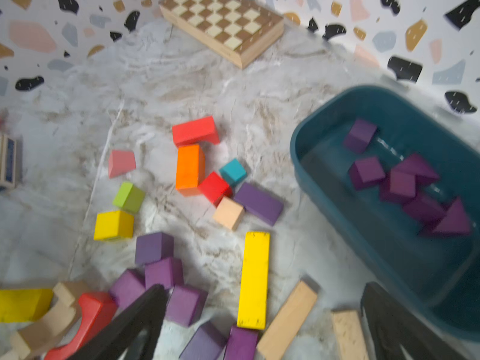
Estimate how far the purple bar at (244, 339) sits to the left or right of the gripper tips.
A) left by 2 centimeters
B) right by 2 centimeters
A
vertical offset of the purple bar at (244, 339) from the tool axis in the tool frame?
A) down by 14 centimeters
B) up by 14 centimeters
A
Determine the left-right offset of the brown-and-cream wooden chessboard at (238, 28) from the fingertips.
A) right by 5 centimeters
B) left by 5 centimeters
B
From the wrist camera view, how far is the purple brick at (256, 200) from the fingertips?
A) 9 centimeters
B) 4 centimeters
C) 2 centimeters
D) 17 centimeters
D
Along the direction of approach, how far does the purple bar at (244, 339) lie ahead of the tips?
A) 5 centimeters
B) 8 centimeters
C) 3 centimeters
A
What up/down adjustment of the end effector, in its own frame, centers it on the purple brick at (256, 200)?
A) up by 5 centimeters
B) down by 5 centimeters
B
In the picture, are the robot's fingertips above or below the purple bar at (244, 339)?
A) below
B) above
B
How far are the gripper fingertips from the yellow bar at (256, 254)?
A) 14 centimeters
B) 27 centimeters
A
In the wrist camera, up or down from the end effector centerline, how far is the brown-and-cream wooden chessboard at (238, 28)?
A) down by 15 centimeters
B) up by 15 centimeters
B
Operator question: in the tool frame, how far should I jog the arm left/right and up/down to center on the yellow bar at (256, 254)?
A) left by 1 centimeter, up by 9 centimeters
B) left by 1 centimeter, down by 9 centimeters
B
